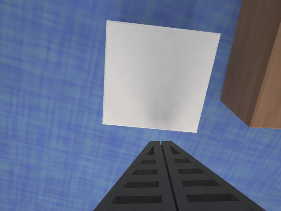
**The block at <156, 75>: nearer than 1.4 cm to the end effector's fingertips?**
Nope.

